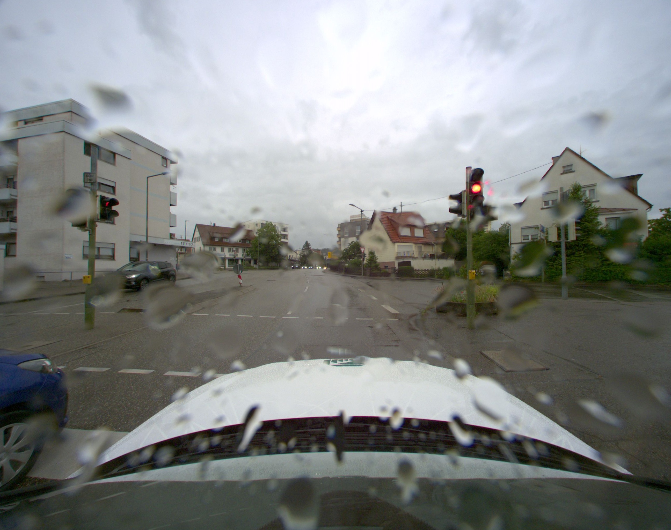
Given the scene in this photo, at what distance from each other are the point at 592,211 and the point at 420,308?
64.5 ft

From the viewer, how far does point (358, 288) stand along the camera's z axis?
15.3 m

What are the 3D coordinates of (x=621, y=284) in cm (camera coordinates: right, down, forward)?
(1876, 138, 1673)

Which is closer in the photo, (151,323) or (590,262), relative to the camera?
(151,323)

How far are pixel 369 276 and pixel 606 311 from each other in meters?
23.3

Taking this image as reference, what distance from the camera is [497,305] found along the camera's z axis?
287 inches

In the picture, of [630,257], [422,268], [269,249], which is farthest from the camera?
[269,249]

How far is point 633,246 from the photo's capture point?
17.2 meters

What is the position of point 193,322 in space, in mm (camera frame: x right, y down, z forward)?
(-3822, 1513, 6557)

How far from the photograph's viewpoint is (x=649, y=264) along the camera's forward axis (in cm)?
1650

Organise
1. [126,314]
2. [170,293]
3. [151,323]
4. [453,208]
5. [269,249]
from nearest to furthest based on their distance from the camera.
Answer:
1. [453,208]
2. [151,323]
3. [126,314]
4. [170,293]
5. [269,249]

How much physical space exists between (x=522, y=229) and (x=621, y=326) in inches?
852

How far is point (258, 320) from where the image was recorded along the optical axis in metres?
6.88

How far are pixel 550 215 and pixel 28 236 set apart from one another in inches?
1734

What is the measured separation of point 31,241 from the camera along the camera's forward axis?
20.7 metres

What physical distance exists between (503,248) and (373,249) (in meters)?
16.0

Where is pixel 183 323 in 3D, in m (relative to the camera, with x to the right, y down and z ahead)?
(-3.95, 1.51, 6.34)

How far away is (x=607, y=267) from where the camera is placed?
1716 centimetres

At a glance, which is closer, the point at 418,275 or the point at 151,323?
the point at 151,323

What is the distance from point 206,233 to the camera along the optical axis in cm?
7236

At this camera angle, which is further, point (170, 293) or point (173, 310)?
point (170, 293)

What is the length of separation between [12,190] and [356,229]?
52.9 meters

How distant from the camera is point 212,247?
233 feet
